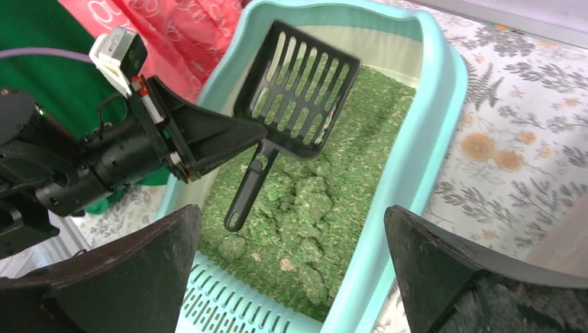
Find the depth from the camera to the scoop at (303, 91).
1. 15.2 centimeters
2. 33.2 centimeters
2.
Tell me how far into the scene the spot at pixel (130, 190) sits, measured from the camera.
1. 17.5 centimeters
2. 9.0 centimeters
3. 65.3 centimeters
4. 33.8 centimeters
3.
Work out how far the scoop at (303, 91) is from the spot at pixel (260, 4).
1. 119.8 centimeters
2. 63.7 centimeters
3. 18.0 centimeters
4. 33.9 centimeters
3.
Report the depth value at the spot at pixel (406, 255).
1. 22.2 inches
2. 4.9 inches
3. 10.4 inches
2.
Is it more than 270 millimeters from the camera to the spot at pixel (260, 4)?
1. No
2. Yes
2.
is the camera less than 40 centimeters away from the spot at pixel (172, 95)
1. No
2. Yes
2.
